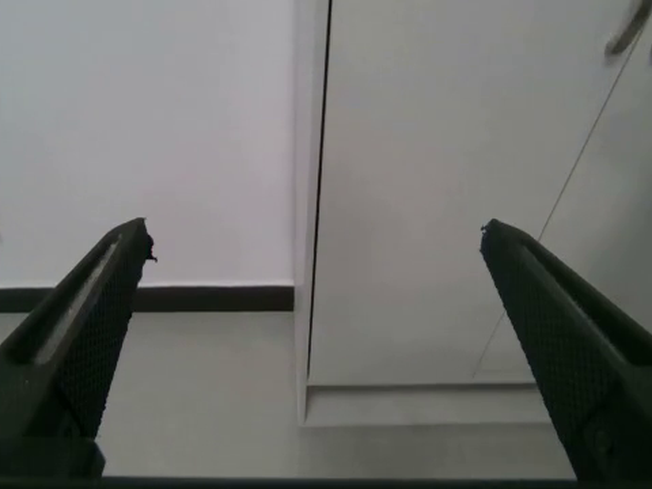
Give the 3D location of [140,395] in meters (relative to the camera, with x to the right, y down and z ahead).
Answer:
(-0.309, 0.252, 0.700)

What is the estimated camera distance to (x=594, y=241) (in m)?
0.48

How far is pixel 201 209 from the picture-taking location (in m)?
0.70

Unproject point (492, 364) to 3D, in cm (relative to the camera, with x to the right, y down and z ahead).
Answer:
(23.0, 16.8, 63.8)

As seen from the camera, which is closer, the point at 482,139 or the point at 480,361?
the point at 482,139

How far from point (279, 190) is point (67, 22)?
359mm

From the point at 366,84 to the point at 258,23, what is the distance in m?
0.28

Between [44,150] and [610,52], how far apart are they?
677mm

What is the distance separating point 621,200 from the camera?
0.45 meters

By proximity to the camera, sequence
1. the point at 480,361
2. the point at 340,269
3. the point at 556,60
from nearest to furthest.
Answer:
the point at 556,60 < the point at 340,269 < the point at 480,361

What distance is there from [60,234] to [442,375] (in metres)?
0.64

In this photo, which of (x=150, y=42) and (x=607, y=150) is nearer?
(x=607, y=150)

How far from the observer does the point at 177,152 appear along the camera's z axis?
0.63m

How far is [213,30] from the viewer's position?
1.791 feet

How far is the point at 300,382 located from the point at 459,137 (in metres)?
0.39

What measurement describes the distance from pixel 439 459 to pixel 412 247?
0.41 metres

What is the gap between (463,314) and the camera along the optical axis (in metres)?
0.55

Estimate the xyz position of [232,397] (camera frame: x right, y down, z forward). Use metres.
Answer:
(-0.157, 0.255, 0.718)

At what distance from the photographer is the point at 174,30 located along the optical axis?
0.54 metres

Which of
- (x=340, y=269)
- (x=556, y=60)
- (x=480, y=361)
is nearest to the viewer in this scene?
(x=556, y=60)

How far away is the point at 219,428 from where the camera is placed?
2.232 ft

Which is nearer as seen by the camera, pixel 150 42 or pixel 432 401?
pixel 150 42

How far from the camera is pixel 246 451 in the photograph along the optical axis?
0.66m
